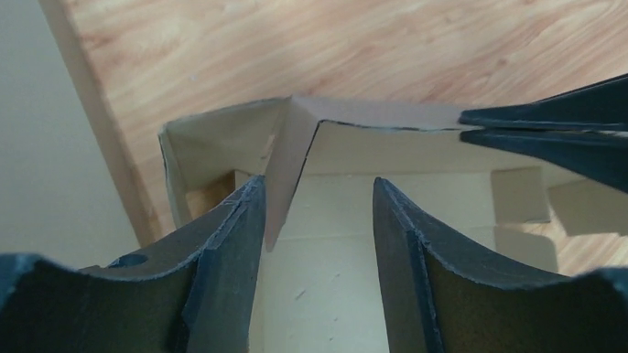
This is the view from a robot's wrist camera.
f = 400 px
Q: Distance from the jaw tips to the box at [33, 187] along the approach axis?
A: Approximately 61mm.
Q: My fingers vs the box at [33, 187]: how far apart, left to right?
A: 196mm left.
